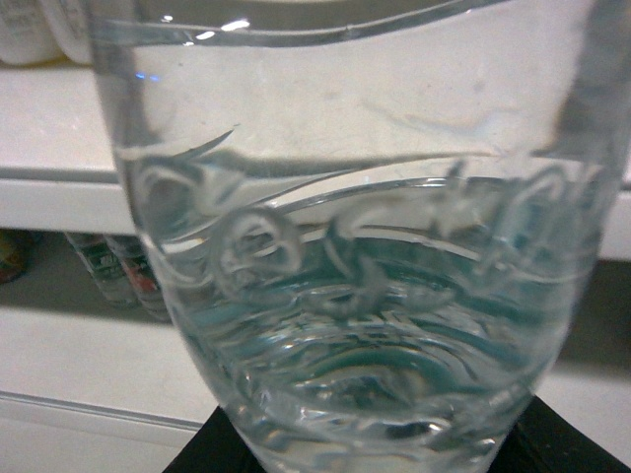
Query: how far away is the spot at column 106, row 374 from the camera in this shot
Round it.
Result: 0.42 metres
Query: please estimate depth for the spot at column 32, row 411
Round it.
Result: 0.42 metres
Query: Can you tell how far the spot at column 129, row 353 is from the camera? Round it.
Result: 0.44 metres
